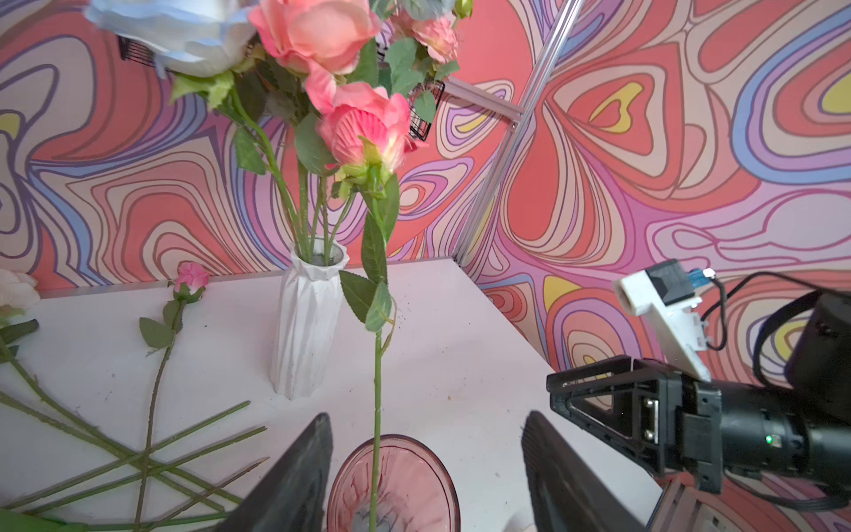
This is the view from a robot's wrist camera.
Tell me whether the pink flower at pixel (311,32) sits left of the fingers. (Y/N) Y
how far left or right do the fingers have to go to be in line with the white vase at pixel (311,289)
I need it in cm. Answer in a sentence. The lateral shift required before the jaws line up with the white vase at pixel (311,289) is 13.9 cm to the left.
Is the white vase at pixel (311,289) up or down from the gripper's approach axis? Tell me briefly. It's down.
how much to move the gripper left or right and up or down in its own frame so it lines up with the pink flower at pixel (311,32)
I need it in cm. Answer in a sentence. Move the gripper 6.6 cm to the left and 12.2 cm up.
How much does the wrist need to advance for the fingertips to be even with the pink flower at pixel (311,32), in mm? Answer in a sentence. Measured along the approach axis, the fingertips are short of the pink flower at pixel (311,32) by 153 mm.
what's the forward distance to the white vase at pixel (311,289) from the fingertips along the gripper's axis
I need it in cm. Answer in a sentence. Measured along the approach axis, the fingertips are short of the white vase at pixel (311,289) by 25.2 cm.
